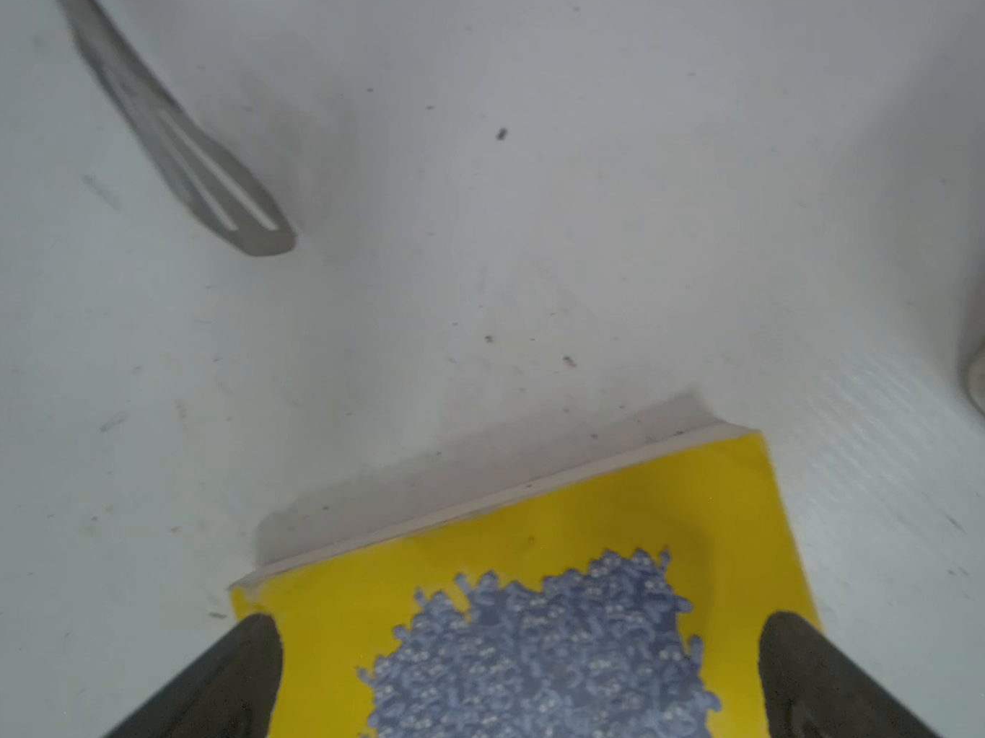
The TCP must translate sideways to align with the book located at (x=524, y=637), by 9 mm right.
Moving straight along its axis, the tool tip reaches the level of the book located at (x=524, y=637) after 14 mm.
